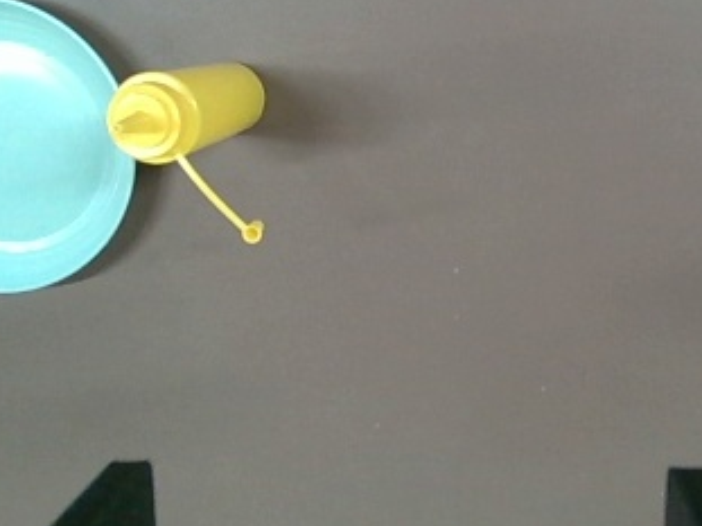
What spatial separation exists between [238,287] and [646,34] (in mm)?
327

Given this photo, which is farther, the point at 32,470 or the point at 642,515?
the point at 32,470

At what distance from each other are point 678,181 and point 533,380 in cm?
17.2

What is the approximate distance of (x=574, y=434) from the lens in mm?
622

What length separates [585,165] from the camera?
0.566 metres

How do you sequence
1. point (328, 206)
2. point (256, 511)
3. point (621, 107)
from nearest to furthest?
1. point (621, 107)
2. point (328, 206)
3. point (256, 511)

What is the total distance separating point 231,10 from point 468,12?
156 millimetres

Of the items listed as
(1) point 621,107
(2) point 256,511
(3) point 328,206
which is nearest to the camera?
(1) point 621,107

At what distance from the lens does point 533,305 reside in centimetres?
60.0

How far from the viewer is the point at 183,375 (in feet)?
2.154

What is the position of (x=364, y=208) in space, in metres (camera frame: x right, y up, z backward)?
(0.010, 0.038, -0.599)

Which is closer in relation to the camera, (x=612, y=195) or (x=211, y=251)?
(x=612, y=195)

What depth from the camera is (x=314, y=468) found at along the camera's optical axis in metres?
0.661

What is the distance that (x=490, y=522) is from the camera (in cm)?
65.2

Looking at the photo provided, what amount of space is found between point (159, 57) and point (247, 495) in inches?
12.65

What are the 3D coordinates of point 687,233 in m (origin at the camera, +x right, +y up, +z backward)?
(0.227, 0.019, -0.568)

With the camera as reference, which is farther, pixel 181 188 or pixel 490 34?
pixel 181 188

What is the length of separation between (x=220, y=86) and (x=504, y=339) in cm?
26.3

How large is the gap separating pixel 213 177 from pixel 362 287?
12.6 cm

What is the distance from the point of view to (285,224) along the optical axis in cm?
61.1

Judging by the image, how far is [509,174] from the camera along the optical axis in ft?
1.890

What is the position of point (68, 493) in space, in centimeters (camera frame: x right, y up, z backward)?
(-20.4, -16.7, -69.8)

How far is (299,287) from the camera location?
62.3 cm
